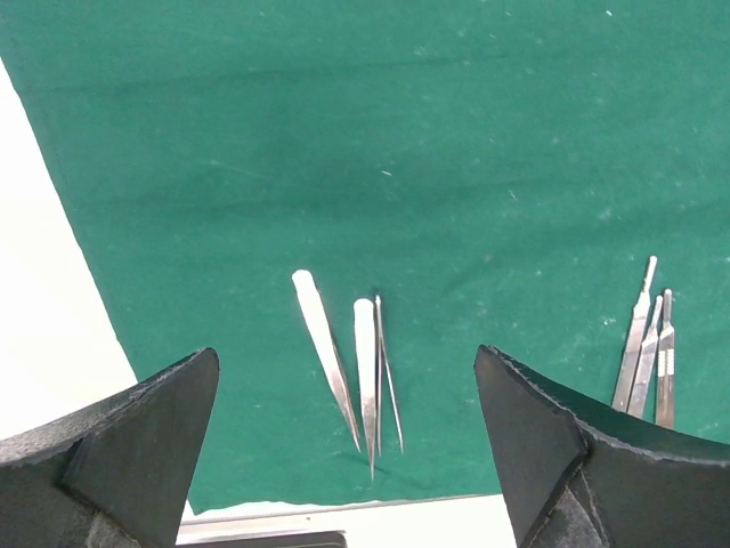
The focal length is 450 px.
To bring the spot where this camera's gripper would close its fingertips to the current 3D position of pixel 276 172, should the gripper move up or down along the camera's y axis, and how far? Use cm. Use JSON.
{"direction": "up", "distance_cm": 7.6}

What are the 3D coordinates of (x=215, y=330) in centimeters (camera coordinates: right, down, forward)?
(-9.2, 3.1, 25.9)

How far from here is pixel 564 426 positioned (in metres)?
0.082

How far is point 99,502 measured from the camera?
8.0 centimetres

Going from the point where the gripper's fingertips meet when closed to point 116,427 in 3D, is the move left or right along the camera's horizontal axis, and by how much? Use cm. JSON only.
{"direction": "left", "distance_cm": 4.2}

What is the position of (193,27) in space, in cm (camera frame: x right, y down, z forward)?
(-7.7, -10.7, 18.8)

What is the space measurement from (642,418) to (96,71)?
14.91 inches

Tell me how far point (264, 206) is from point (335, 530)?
27.3 cm

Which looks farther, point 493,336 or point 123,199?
point 493,336

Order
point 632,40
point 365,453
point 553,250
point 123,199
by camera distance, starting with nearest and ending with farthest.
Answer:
point 632,40 → point 123,199 → point 553,250 → point 365,453

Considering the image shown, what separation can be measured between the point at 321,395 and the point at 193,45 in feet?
0.671

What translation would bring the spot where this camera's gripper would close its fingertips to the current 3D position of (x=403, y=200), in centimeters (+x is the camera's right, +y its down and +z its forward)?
(2.4, -6.4, 7.7)

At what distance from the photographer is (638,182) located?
225 mm

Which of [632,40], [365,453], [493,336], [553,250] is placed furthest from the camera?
[365,453]

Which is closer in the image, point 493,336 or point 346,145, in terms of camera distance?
point 346,145

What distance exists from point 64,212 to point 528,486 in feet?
0.795

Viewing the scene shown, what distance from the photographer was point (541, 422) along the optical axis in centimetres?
9.3

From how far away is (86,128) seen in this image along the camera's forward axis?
20.5cm

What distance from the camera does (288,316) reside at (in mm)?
257

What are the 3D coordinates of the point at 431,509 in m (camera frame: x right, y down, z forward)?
(0.046, 0.179, 0.341)

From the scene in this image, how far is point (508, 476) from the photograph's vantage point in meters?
0.116

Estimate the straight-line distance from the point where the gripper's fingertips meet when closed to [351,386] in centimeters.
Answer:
14.0

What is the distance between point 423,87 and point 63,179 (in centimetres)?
18.0

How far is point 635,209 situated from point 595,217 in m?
0.021

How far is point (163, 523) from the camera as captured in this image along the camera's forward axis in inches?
4.13

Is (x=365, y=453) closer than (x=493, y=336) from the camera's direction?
No

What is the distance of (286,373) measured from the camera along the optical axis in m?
0.276
